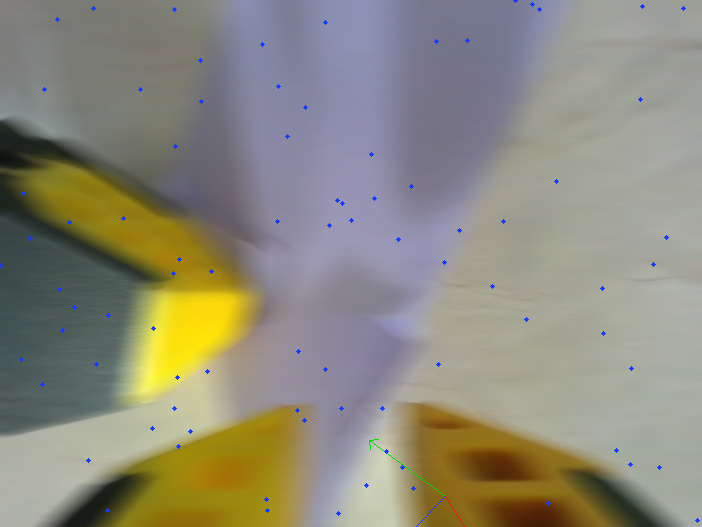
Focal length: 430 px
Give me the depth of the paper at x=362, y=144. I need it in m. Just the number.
0.117
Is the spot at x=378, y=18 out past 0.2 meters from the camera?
no
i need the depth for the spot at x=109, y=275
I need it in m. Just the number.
0.088
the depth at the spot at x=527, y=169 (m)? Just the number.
0.101
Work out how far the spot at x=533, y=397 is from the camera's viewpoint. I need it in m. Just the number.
0.102
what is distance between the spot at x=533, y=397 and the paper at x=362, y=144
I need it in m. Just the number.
0.078
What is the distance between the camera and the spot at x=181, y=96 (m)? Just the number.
0.141
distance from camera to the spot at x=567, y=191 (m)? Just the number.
0.098
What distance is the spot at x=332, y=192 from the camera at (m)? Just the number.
0.121
